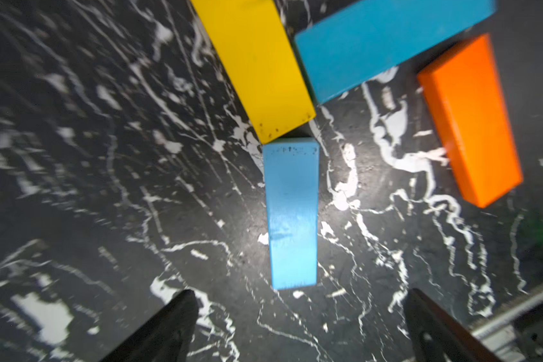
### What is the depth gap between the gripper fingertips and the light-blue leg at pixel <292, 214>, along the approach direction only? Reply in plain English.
The along-axis distance from the fingertips to the light-blue leg at pixel <292, 214> works out to 0.038 m.

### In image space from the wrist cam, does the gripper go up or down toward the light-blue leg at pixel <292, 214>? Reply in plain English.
For the jaws to point directly at the light-blue leg at pixel <292, 214>, the camera frame direction is up.

